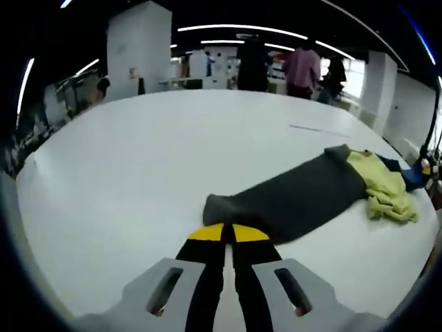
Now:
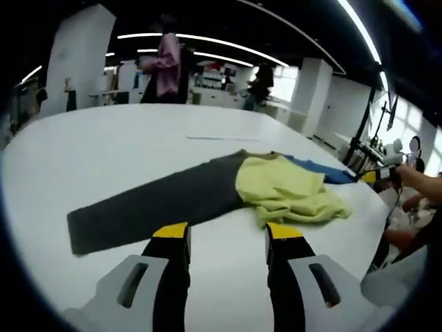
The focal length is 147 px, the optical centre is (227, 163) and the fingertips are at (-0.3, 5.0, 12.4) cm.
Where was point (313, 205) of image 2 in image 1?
[401, 205]
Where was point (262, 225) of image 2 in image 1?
[372, 215]
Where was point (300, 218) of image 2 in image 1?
[393, 214]
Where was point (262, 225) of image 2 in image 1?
[371, 215]
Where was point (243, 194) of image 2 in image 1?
[368, 182]
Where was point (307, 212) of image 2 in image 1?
[397, 210]
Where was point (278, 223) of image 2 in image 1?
[379, 216]
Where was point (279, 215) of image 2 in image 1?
[383, 209]
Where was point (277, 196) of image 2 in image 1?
[385, 190]
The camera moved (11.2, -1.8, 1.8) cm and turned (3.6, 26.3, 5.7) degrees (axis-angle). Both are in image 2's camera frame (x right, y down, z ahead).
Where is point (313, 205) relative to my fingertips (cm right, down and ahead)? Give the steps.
Same point in image 1: (401, 205)
Lens distortion: too large to triangulate
Depth by eye ≈ 24.7 cm
Right of the camera ≈ 17.3 cm
Down from the camera ≈ 8.4 cm
Offset = (right, down, depth) - fingertips = (17.3, 8.4, 24.7) - (-0.3, 5.0, 12.4) = (17.6, 3.4, 12.3) cm
Is that point where the fingertips would close? no
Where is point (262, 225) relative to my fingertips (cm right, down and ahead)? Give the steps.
Same point in image 1: (372, 215)
Lens distortion: too large to triangulate
Depth by eye ≈ 21.8 cm
Right of the camera ≈ 5.8 cm
Down from the camera ≈ 10.0 cm
Offset = (right, down, depth) - fingertips = (5.8, 10.0, 21.8) - (-0.3, 5.0, 12.4) = (6.1, 5.0, 9.4) cm
Is that point where the fingertips would close? no
